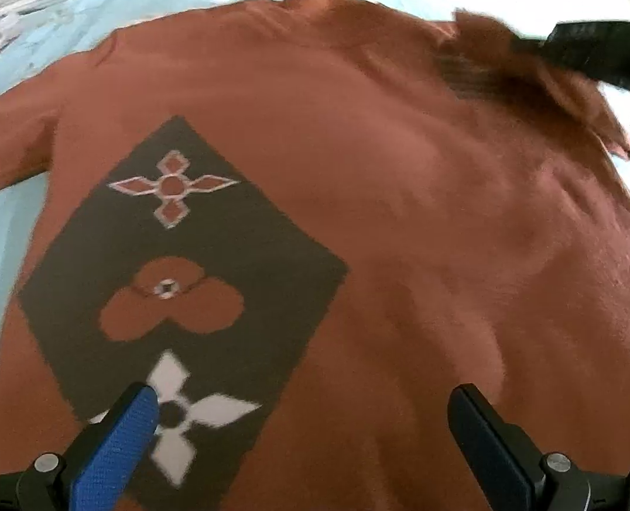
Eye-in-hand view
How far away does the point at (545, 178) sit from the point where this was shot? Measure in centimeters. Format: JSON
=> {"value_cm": 24.1}
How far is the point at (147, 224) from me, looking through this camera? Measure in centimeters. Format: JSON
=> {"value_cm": 18.5}
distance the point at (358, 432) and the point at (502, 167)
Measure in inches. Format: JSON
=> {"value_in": 8.6}
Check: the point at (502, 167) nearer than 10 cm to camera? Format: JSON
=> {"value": false}
